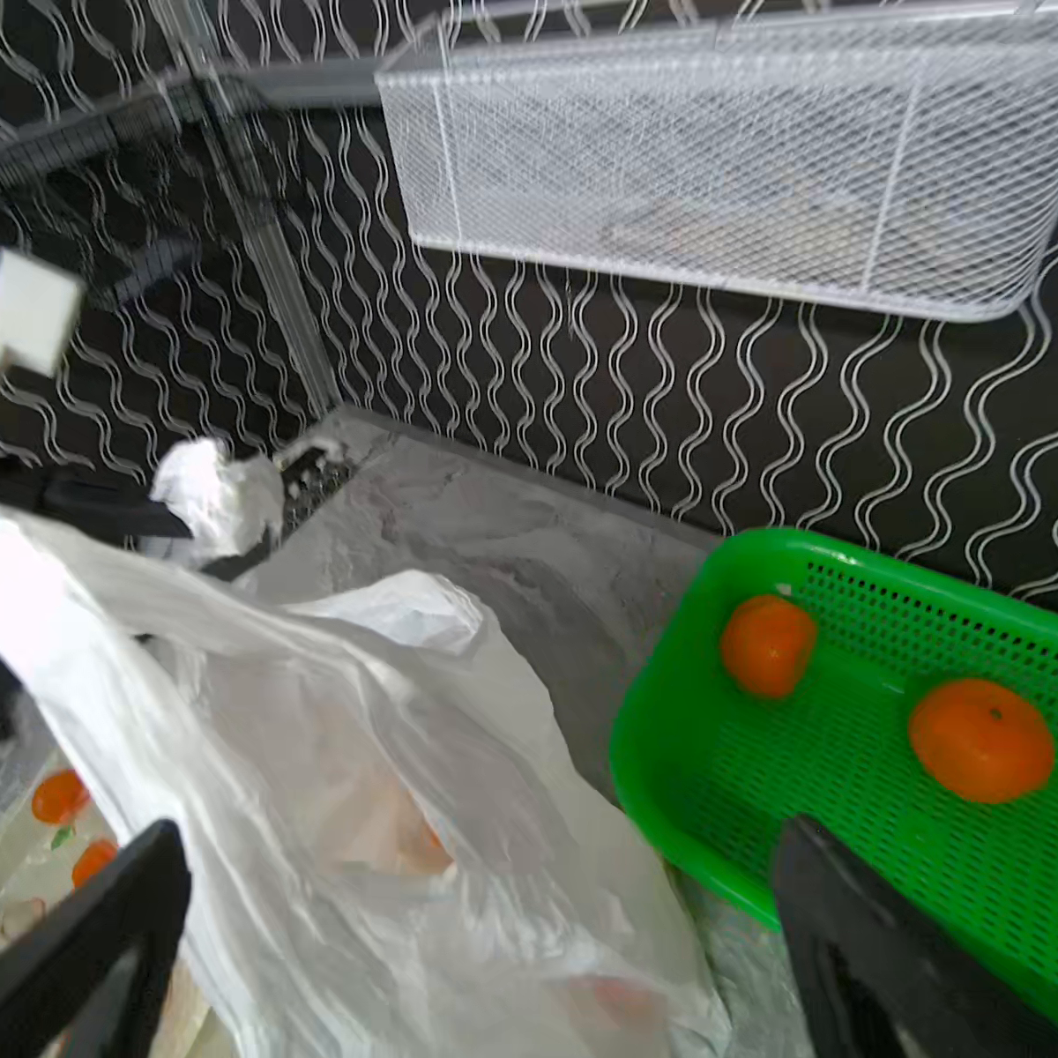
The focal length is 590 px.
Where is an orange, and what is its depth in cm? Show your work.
Pixel: (979, 733)
Opposite edges: (951, 790), (1015, 694)
Span in the image = sqrt((1015 - 951)^2 + (790 - 694)^2) = 115 px
Real span ≈ 7.4 cm
Depth = focal length * real span / span in the image = 590 * 7.4 / 115 = 38.0 cm
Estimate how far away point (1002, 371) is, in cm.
41.6
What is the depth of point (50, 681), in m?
0.157
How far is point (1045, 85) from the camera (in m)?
0.230
